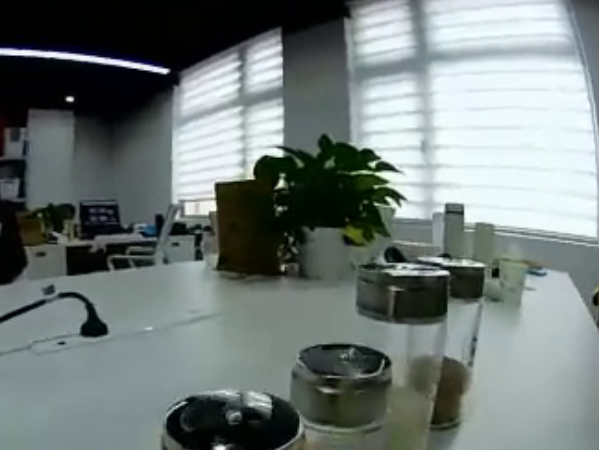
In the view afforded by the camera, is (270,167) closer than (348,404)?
No

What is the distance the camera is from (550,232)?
196.4 cm

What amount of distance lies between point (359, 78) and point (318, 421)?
2.911 metres

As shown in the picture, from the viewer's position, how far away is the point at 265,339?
458mm

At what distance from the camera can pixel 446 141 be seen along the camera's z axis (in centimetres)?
237.8

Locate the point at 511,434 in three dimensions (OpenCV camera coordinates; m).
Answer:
(0.169, 0.145, 0.233)

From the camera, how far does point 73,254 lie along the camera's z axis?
2630 mm

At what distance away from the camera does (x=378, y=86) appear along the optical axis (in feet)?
8.775

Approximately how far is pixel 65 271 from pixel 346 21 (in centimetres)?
283.8

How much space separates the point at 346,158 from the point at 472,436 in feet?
2.601

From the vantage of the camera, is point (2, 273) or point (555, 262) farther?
point (555, 262)

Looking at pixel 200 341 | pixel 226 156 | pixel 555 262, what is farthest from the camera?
pixel 226 156

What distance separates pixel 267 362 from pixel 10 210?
3.649ft

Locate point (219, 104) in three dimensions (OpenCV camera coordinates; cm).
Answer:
(-77.3, -124.8, 379.8)

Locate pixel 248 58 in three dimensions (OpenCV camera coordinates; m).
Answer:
(-0.430, -1.633, 3.529)

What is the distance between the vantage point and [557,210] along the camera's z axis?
6.351ft

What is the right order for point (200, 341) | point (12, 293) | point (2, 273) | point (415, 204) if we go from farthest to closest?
point (415, 204) → point (2, 273) → point (12, 293) → point (200, 341)

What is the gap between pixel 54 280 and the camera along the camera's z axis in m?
0.858

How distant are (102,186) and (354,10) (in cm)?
405.2

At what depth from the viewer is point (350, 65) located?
9.079 ft

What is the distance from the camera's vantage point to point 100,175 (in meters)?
4.949

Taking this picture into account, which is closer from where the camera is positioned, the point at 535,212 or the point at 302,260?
the point at 302,260

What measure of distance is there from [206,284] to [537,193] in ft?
6.691
